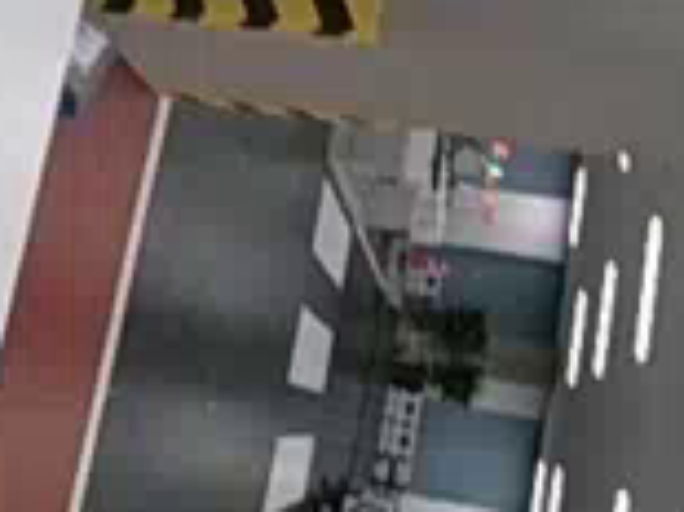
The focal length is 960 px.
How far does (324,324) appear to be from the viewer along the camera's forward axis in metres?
8.128

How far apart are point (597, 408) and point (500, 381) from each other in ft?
15.830

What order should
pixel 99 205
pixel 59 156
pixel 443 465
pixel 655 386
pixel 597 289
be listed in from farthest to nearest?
pixel 443 465
pixel 597 289
pixel 655 386
pixel 99 205
pixel 59 156

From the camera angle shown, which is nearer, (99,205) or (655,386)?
(99,205)

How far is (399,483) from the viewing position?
1505.7 centimetres

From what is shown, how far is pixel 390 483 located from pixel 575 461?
4402 mm

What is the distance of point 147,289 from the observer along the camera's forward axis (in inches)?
136.44

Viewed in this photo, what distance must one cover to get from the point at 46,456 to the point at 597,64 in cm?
187.2

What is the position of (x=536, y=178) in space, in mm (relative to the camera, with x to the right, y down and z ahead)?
(2843, -1163, 14571)

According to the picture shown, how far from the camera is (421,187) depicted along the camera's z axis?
8836mm

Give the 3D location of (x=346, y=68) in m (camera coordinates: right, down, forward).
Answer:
(0.006, -0.510, 2.597)

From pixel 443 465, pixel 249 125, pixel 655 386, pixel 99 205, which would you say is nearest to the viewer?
pixel 99 205

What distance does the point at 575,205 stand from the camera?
47.006 feet

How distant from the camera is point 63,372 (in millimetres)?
2805

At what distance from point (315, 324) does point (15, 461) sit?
5.064 meters

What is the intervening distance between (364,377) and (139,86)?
9.112 meters

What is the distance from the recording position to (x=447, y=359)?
49.802ft

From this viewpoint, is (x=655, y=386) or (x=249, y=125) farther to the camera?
(x=655, y=386)

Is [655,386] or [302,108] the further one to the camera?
[655,386]

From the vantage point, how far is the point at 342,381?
9902 millimetres

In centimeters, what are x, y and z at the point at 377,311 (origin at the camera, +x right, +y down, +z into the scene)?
(40.6, 68.1, 1216.9)

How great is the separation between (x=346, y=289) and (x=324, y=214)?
75.18 inches

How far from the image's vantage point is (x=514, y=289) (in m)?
15.340
